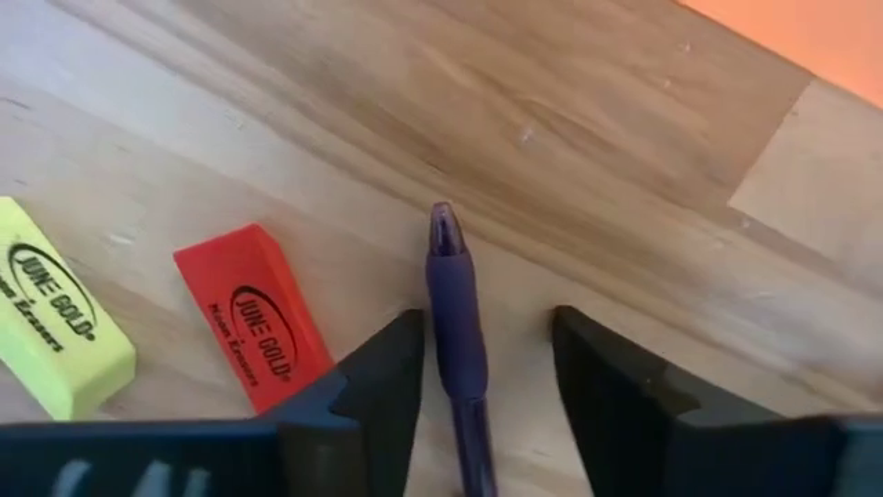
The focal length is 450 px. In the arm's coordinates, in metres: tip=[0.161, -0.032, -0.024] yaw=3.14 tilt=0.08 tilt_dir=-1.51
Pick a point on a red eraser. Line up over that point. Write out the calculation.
Red eraser: at (255, 316)
Spot straight below the gripper: (493, 326)
Offset right in the picture ≈ -0.051 m
Offset up in the picture ≈ 0.009 m
Picture right, in the arm's axes = (cos(yaw), sin(yaw)) = (cos(3.14), sin(3.14)) = (-1.000, 0.002)
Picture up, in the arm's axes = (-sin(yaw), cos(yaw)) = (-0.002, -1.000)
Move = offset right * picture right + offset up * picture up = -0.051 * (-1.000, 0.002) + 0.009 * (-0.002, -1.000) = (0.051, -0.009) m
New position = tip + move = (0.161, -0.032) + (0.051, -0.009) = (0.212, -0.041) m
Distance to move = sqrt(0.051^2 + (-0.009)^2) = 0.052 m
Lined up to begin with (within 0.02 m)? 0.052 >= 0.02, so no
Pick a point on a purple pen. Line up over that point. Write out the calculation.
Purple pen: at (458, 347)
Spot straight below the gripper: (493, 326)
Offset right in the picture ≈ -0.009 m
Offset up in the picture ≈ 0.002 m
Picture right, in the arm's axes = (cos(yaw), sin(yaw)) = (cos(3.14), sin(3.14)) = (-1.000, 0.002)
Picture up, in the arm's axes = (-sin(yaw), cos(yaw)) = (-0.002, -1.000)
Move = offset right * picture right + offset up * picture up = -0.009 * (-1.000, 0.002) + 0.002 * (-0.002, -1.000) = (0.009, -0.002) m
New position = tip + move = (0.161, -0.032) + (0.009, -0.002) = (0.170, -0.034) m
Distance to move = sqrt(0.009^2 + (-0.002)^2) = 0.009 m
Lined up to begin with (within 0.02 m)? 0.009 < 0.02, so yes
